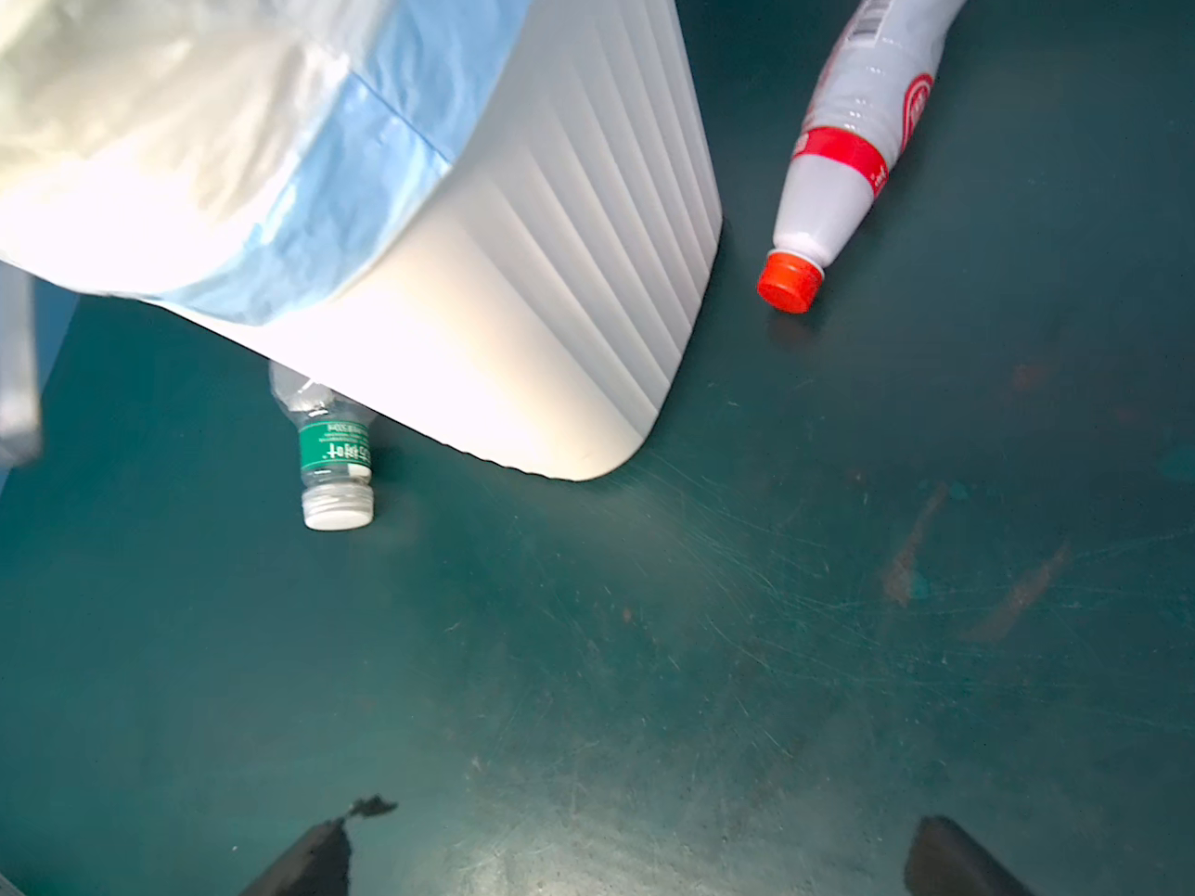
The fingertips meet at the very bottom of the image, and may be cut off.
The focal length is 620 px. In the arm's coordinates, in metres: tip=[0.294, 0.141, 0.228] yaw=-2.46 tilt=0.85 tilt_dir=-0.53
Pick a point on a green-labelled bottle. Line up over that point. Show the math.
Green-labelled bottle: pixel (337, 456)
Where the gripper would land: (786, 763)
Error right in the image ≈ -0.253 m
Error up in the image ≈ 0.164 m
Image right, in the arm's axes = (cos(yaw), sin(yaw)) = (cos(-2.46), sin(-2.46)) = (-0.777, -0.630)
Image up, in the arm's axes = (-sin(yaw), cos(yaw)) = (0.630, -0.777)
Move = error right · image right + error up · image up = -0.253 · (-0.777, -0.630) + 0.164 · (0.630, -0.777) = (0.300, 0.032) m
New position = tip + move = (0.294, 0.141) + (0.300, 0.032) = (0.594, 0.173) m
Distance to move = √(0.300² + 0.032²) = 0.302 m
Lined up already (within 0.02 m)? 0.302 ≥ 0.02, so no
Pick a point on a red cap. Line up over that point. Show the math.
Red cap: pixel (790, 283)
Where the gripper would land: (786, 763)
Error right in the image ≈ 0.024 m
Error up in the image ≈ 0.214 m
Image right, in the arm's axes = (cos(yaw), sin(yaw)) = (cos(-2.46), sin(-2.46)) = (-0.777, -0.630)
Image up, in the arm's axes = (-sin(yaw), cos(yaw)) = (0.630, -0.777)
Move = error right · image right + error up · image up = 0.024 · (-0.777, -0.630) + 0.214 · (0.630, -0.777) = (0.116, -0.181) m
New position = tip + move = (0.294, 0.141) + (0.116, -0.181) = (0.410, -0.040) m
Distance to move = √(0.116² + (-0.181)²) = 0.215 m
Lined up already (within 0.02 m)? 0.215 ≥ 0.02, so no
